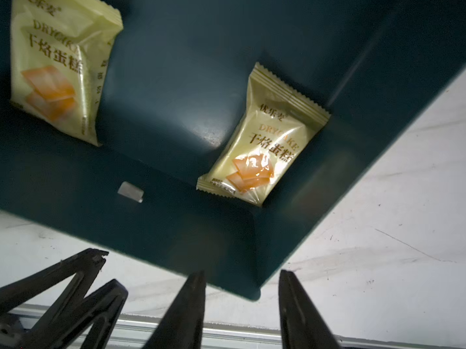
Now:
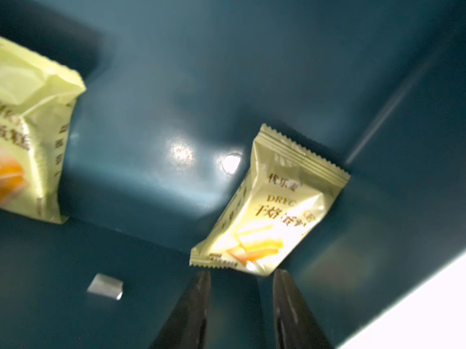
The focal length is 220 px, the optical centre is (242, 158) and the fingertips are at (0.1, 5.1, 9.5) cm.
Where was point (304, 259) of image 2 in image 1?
[290, 190]
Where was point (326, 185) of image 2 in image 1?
[309, 120]
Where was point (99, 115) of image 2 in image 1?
[131, 55]
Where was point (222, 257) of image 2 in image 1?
[222, 183]
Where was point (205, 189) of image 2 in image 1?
[211, 127]
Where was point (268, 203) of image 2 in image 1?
[260, 132]
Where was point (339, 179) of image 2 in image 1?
[321, 117]
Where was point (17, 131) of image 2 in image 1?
[74, 58]
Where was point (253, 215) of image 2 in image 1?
[247, 142]
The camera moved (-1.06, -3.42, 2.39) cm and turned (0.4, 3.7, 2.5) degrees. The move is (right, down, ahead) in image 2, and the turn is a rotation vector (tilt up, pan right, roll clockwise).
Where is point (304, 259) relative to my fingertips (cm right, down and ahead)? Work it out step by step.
Match in image 1: (290, 190)
Lens distortion: small
Without the rotation = (290, 190) rotated by (-0.4, -3.7, -2.5) degrees = (277, 189)
Parallax in y = 189 - 259 = -70 px
Pixels from centre = 189 - 158 = 31 px
Depth = (focal length * move down - pixels from centre * move ahead) / parallax = (220 * (-3.42) - 31 * 2.39) / (-70) = (-752.4 - 74.09) / (-70) = -826.49 / (-70) = 11.8 cm
Right of the camera ≈ 3.3 cm
Down from the camera ≈ 5.1 cm
Offset = (right, down, depth) - fingertips = (3.3, 5.1, 11.8) - (0.1, 5.1, 9.5) = (3.2, 0.0, 2.3) cm
If I closed now, would that point be between the fingertips? no
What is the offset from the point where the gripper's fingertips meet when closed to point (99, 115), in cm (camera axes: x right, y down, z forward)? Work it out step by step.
Match in image 1: (131, 55)
Lens distortion: small, but non-square pixels can throw off triangulation
Depth by eye ≈ 10.3 cm
Right of the camera = (x - centre x) * depth / focal length = (99 - 242) * 10.3 / 220 = -6.7 cm
Down from the camera = (y - centre y) * depth / focal length = (115 - 158) * 10.3 / 220 = -2.0 cm
Offset = (right, down, depth) - fingertips = (-6.7, -2.0, 10.3) - (0.1, 5.1, 9.5) = (-6.8, -7.1, 0.8) cm
If I closed now, would that point be between the fingertips? no
